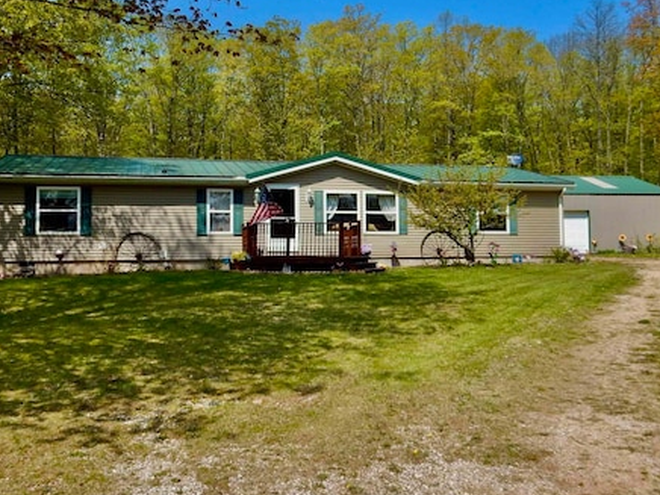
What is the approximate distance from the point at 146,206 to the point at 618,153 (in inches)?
1135

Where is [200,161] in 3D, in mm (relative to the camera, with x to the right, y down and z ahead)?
(-4270, -2866, 16818)

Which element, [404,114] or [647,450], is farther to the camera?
[404,114]

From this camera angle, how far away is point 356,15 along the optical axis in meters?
28.2

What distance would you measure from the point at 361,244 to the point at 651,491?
1201 cm

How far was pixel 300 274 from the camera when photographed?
1312cm

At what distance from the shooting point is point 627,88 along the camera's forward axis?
30.1m

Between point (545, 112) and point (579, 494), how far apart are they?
109ft

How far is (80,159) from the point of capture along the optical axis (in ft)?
49.2

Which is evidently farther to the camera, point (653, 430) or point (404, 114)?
point (404, 114)

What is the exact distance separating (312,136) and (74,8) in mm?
20434

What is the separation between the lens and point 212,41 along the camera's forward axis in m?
6.33

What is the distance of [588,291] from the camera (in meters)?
10.1

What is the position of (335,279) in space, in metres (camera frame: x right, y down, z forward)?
(0.12, 0.74, 12.41)

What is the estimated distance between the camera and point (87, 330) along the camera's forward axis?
23.0ft

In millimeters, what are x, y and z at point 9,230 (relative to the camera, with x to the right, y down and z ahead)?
(-8459, -459, 13528)

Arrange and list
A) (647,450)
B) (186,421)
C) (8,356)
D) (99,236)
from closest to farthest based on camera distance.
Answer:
(647,450), (186,421), (8,356), (99,236)

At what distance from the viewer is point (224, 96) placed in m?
28.4

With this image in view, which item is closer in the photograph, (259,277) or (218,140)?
(259,277)

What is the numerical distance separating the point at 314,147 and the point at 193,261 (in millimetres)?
13153

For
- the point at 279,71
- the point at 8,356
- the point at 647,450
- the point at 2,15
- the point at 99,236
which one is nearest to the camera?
the point at 647,450

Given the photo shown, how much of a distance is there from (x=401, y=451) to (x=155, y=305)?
649 cm

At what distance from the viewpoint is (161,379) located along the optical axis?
5.05 m
